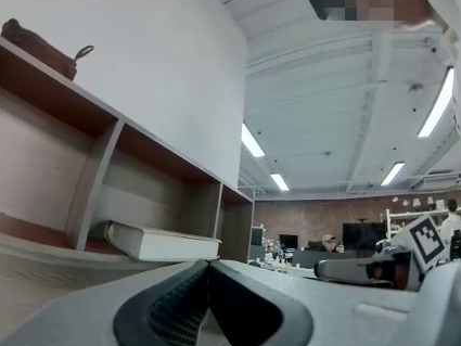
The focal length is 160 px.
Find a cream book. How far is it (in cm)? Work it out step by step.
Pixel: (158, 240)
Edge pixels: (153, 262), (158, 228)
Apparent size = √((158 - 153)² + (262 - 228)²) = 34 px
Real size ≈ 5.6 cm
Depth = focal length × real size / apparent size = 160 × 5.6 / 34 = 26.4 cm
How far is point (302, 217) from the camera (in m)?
4.51
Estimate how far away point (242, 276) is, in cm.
8.4
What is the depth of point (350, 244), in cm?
338.3
